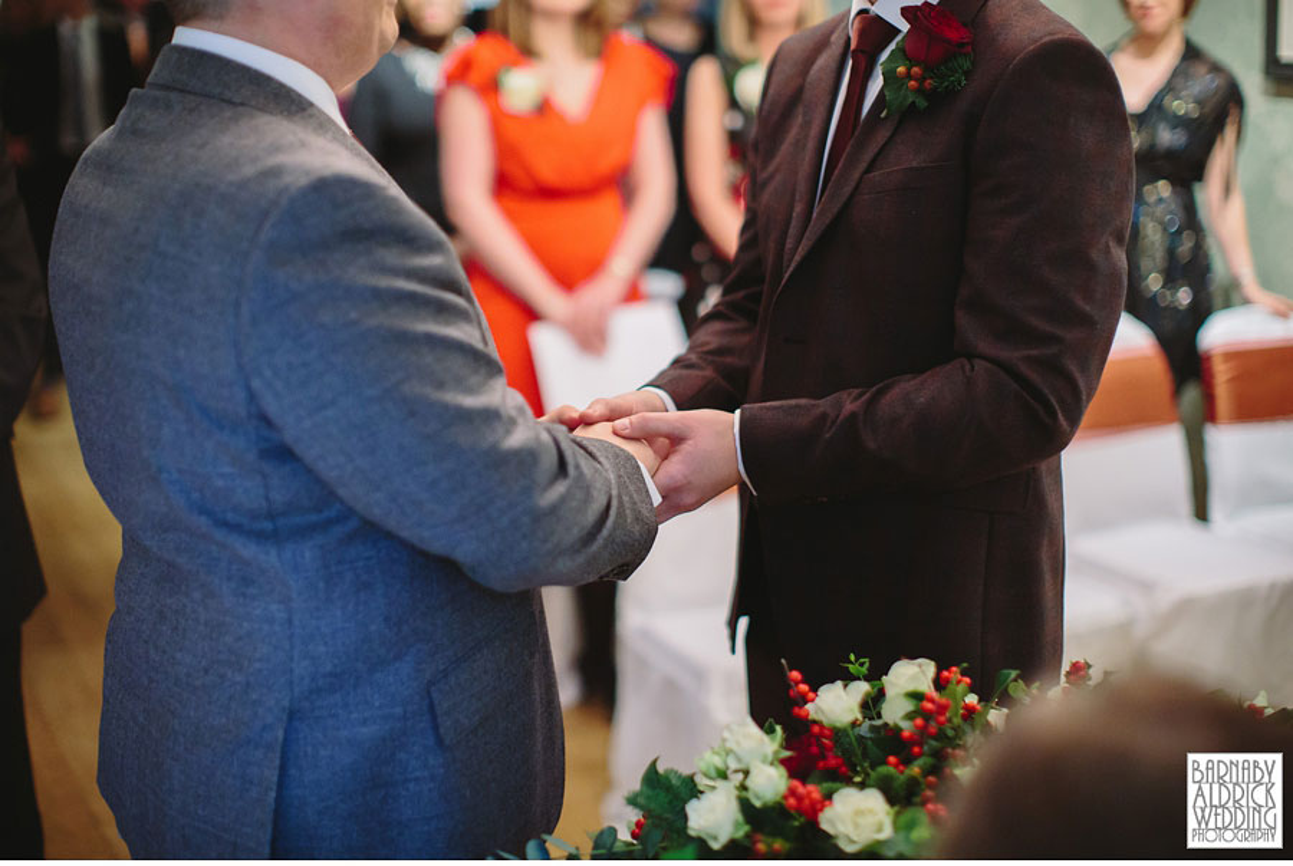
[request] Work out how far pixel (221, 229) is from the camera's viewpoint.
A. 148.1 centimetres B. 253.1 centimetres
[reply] A.
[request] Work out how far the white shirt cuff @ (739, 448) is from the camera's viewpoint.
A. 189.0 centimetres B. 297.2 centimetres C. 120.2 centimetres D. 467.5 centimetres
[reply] A.
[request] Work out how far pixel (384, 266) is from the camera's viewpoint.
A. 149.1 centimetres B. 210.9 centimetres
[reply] A.
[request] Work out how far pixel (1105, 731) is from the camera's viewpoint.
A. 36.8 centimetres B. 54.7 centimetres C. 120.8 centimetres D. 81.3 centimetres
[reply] C.
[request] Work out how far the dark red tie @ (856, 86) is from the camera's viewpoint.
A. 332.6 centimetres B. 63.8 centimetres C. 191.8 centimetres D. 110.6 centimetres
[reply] C.
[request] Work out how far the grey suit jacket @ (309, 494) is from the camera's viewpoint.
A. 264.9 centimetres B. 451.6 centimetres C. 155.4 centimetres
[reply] C.
